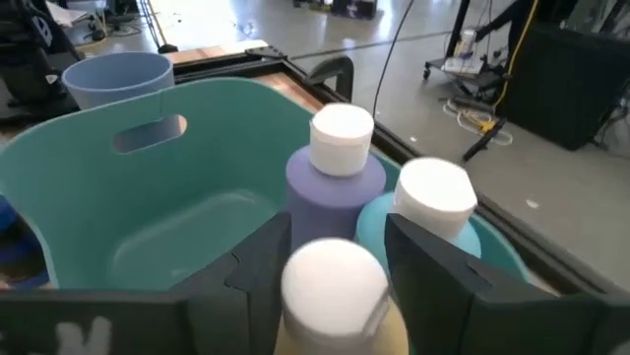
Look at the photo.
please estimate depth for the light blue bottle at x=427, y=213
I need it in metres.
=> That's 0.109 meters.
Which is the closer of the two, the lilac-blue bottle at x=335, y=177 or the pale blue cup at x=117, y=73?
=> Closer: the lilac-blue bottle
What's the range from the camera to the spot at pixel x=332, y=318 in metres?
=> The camera is 0.076 meters from the spot at pixel x=332, y=318.
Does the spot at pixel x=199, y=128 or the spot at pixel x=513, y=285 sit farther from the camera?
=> I'd go with the spot at pixel x=199, y=128.
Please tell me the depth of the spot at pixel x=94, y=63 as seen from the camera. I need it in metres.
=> 0.283 meters or so.
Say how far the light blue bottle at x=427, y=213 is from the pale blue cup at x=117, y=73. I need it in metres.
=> Roughly 0.311 meters in a straight line.
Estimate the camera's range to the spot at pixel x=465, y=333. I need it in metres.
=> The camera is 0.063 meters from the spot at pixel x=465, y=333.
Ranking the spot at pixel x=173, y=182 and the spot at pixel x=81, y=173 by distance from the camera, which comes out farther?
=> The spot at pixel x=173, y=182, by depth.
